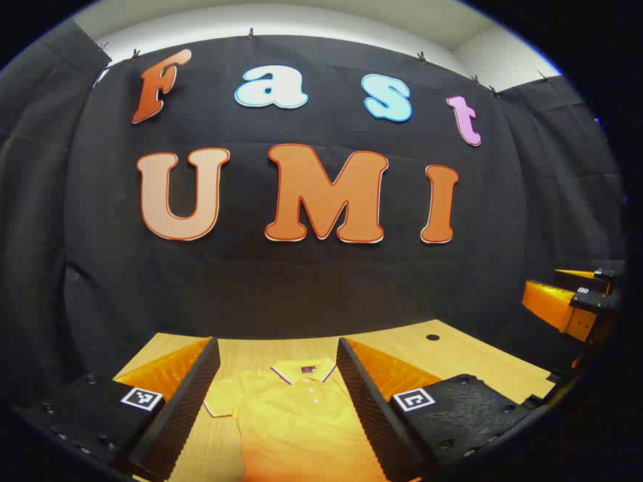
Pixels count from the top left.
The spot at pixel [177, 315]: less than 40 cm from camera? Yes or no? No
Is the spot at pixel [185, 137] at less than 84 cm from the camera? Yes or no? Yes
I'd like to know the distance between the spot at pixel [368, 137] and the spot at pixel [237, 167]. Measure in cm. 43.3
